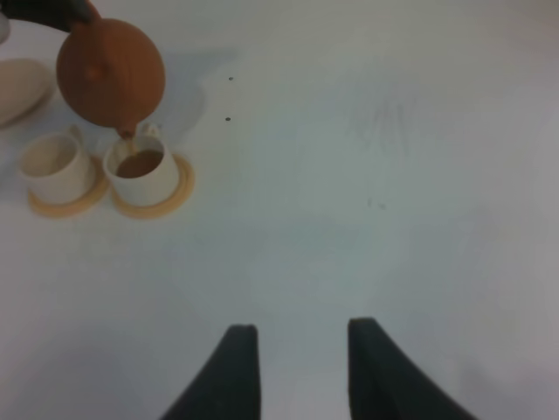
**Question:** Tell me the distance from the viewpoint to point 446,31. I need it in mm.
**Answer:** 541 mm or so.

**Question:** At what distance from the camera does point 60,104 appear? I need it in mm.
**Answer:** That's 545 mm.

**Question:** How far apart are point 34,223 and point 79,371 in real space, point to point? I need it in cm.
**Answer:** Roughly 15.0 cm in a straight line.

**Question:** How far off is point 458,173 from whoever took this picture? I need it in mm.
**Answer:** Its depth is about 428 mm.

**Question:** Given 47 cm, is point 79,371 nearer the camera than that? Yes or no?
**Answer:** Yes

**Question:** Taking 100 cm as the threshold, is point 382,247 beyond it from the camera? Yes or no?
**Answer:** No

